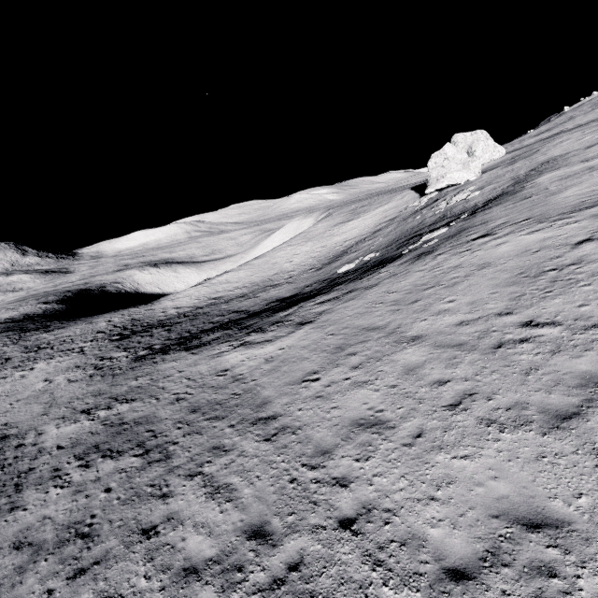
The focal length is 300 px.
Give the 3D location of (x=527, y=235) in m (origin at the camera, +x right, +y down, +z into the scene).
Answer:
(11.60, -3.20, 15.18)

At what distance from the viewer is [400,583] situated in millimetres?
5363

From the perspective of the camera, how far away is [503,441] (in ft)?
22.5

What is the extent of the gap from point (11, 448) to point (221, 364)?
474 inches

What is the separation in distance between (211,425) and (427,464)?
8480mm

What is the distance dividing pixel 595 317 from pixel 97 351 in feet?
132

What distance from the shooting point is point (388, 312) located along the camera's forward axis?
1480cm

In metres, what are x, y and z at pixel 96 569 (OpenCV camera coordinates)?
(-5.35, 7.15, 7.91)

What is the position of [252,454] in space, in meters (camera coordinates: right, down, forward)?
(-1.51, 5.08, 9.77)

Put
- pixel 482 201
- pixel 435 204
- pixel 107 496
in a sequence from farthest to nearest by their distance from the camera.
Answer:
pixel 435 204, pixel 482 201, pixel 107 496

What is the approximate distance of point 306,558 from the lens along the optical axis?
6.33 metres

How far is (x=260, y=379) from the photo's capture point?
1432cm

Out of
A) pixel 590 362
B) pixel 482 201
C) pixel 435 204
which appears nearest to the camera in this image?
pixel 590 362

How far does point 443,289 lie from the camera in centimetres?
1429

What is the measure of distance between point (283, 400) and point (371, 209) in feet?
177

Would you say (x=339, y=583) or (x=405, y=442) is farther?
(x=405, y=442)

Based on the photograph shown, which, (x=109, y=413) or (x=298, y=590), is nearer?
(x=298, y=590)

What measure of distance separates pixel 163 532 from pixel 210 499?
1.41 metres

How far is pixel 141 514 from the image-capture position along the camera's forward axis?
916 centimetres

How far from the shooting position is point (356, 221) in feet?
183

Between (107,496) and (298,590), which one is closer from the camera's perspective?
(298,590)

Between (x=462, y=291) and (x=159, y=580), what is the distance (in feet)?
46.6

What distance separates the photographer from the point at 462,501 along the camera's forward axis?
614 centimetres
